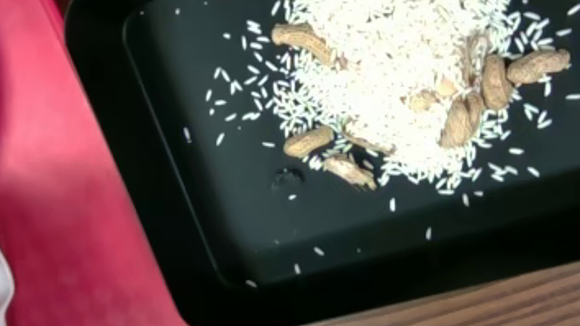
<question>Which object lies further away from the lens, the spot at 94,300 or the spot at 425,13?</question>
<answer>the spot at 94,300</answer>
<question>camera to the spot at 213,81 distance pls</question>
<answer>~27.4 cm</answer>
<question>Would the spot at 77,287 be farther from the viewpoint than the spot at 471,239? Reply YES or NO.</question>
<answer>YES</answer>
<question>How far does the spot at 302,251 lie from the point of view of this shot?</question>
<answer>~28.7 cm</answer>
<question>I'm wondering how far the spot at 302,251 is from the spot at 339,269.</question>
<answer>~2.2 cm</answer>
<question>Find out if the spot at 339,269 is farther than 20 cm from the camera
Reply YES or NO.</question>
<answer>YES</answer>
